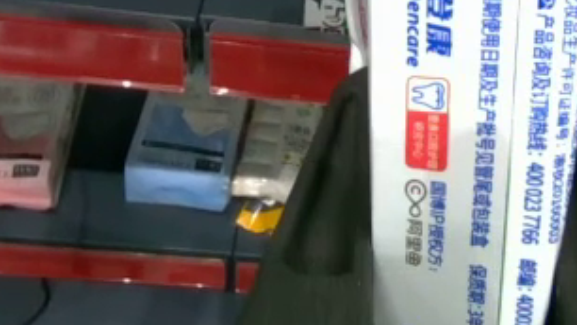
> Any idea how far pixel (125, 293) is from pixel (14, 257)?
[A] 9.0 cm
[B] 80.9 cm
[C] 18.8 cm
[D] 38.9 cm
[D]
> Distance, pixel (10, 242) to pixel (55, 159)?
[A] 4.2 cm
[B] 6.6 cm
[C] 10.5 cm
[C]
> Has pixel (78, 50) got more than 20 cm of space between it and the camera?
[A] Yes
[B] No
[A]
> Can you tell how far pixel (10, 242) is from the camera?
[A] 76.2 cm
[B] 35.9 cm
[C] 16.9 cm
[A]
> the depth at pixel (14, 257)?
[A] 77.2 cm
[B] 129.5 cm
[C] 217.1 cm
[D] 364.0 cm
[A]
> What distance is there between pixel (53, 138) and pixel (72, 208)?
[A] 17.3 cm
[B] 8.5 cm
[B]
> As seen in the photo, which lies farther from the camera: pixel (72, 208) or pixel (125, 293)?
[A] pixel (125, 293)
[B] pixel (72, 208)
[A]
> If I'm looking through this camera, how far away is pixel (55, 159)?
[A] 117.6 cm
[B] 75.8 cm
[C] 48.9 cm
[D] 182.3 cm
[B]
